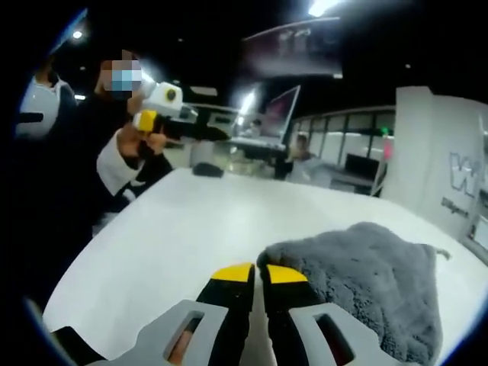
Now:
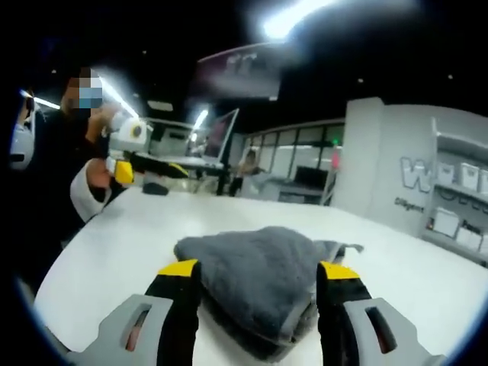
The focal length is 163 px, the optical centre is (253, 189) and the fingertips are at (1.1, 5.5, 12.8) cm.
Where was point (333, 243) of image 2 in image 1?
[431, 248]
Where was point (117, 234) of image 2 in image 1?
[161, 220]
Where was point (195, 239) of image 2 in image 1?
[298, 243]
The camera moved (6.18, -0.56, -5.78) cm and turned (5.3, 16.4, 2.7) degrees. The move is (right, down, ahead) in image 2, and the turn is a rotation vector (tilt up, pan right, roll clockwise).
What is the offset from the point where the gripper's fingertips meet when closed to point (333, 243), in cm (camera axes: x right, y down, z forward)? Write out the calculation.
Match in image 1: (431, 248)
Lens distortion: too large to triangulate
Depth by eye ≈ 20.7 cm
Right of the camera ≈ 11.7 cm
Down from the camera ≈ 7.9 cm
From the fingertips = (right, down, depth) - fingertips = (11.7, 7.9, 20.7) - (1.1, 5.5, 12.8) = (10.6, 2.4, 7.9) cm
Between the fingers? no
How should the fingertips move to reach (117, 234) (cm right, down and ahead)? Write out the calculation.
Match in image 1: (161, 220)
Lens distortion: too large to triangulate
Depth by eye ≈ 20.3 cm
Right of the camera ≈ -24.1 cm
Down from the camera ≈ 7.9 cm
From the fingertips = (right, down, depth) - fingertips = (-24.1, 7.9, 20.3) - (1.1, 5.5, 12.8) = (-25.2, 2.4, 7.5) cm
Between the fingers? no
